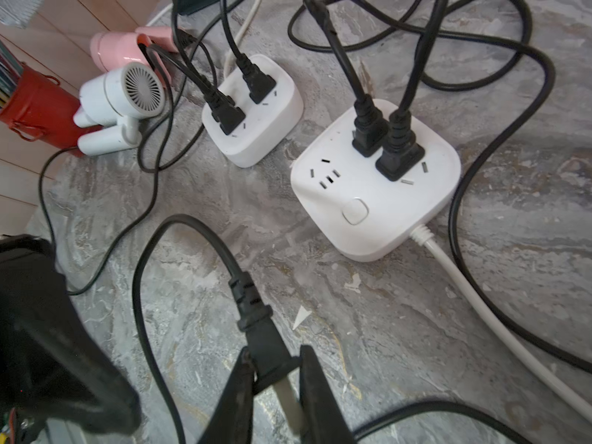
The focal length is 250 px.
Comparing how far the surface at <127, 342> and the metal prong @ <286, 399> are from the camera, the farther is the surface at <127, 342>.
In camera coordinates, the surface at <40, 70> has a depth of 43.1 centimeters.
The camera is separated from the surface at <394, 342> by 17.4 centimeters.
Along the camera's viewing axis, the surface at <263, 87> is 23.6 centimeters out.
